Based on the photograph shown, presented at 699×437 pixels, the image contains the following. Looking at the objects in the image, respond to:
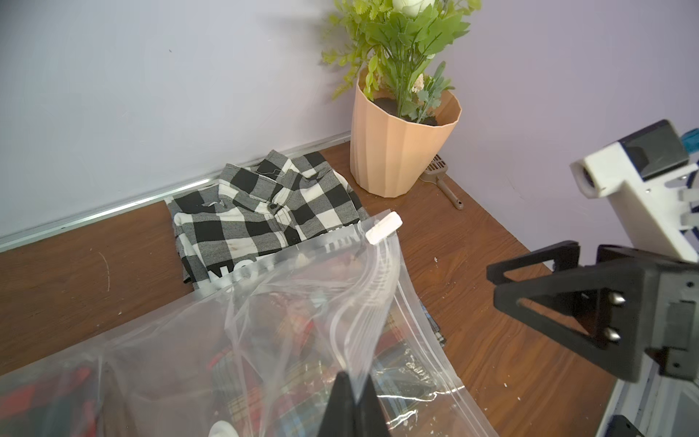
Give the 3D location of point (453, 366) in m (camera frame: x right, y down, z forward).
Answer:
(0.163, 0.193, 0.383)

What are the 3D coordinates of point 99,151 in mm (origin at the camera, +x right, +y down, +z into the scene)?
(-364, -112, 356)

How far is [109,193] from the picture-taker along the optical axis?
1.318 ft

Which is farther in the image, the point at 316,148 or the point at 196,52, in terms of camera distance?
the point at 316,148

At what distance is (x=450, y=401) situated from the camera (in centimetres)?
35.5

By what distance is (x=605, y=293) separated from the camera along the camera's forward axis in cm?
14.8

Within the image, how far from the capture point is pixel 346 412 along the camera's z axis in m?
0.065

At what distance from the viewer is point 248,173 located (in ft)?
1.480

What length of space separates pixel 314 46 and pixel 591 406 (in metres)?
0.738

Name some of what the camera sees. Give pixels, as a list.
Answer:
- white slider (384, 227)

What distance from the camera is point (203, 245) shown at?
0.362 metres

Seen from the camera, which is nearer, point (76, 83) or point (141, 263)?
point (76, 83)

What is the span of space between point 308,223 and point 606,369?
38.2 centimetres

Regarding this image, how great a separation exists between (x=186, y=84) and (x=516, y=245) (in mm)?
687

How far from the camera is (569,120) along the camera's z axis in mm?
441

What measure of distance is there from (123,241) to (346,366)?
1.516ft

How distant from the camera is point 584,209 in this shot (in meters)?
0.475

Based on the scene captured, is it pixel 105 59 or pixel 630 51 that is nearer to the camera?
pixel 105 59
